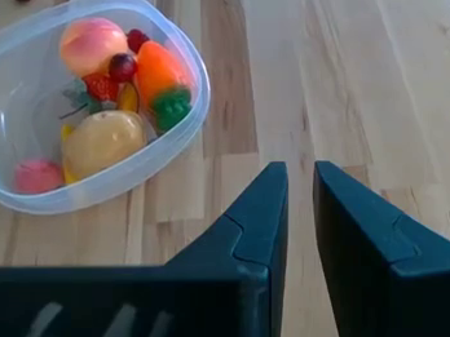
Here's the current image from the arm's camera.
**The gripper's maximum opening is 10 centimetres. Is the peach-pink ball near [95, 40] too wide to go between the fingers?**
No

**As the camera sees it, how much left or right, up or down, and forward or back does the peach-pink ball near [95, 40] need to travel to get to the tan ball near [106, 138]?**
Right 2.7 centimetres / down 7.5 centimetres / back 4.8 centimetres

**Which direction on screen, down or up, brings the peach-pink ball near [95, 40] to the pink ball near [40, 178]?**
Down

